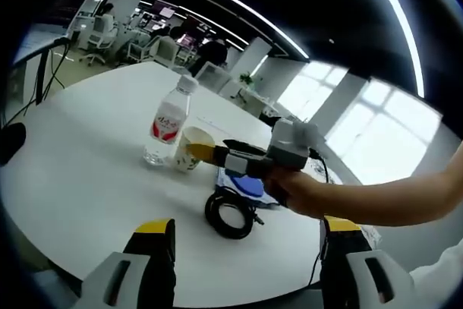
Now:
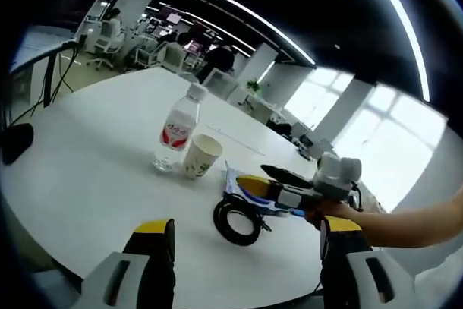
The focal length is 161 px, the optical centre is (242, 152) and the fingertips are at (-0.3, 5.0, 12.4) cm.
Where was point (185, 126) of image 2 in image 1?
[175, 119]
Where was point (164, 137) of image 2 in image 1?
[154, 130]
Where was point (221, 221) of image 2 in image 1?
[212, 214]
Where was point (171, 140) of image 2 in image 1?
[161, 133]
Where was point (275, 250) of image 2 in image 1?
[268, 243]
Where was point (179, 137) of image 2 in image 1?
[169, 129]
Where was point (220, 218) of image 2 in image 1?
[212, 211]
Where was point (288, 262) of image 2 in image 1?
[282, 255]
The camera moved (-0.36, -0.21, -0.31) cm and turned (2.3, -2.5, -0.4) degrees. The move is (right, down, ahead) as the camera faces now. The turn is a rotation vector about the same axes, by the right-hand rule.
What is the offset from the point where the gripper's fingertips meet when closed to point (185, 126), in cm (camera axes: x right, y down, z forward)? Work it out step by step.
In image 1: (175, 119)
Lens distortion: small
With the camera's turn undone = (175, 119) rotated by (-2.3, 2.5, 0.4) degrees = (184, 126)
Shift in x = 184 − 185 = -1 px, too small to triangulate
Depth by eye ≈ 25.3 cm
Right of the camera ≈ -9.4 cm
Down from the camera ≈ -4.3 cm
From the fingertips = (right, down, depth) − fingertips = (-9.4, -4.3, 25.3) − (-0.3, 5.0, 12.4) = (-9.1, -9.3, 12.9) cm
Between the fingers? no
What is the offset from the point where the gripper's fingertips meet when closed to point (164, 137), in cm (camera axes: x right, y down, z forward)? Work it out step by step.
In image 1: (154, 130)
Lens distortion: too large to triangulate
Depth by eye ≈ 25.4 cm
Right of the camera ≈ -13.5 cm
Down from the camera ≈ -2.6 cm
From the fingertips = (right, down, depth) − fingertips = (-13.5, -2.6, 25.4) − (-0.3, 5.0, 12.4) = (-13.2, -7.6, 13.0) cm
Between the fingers? no
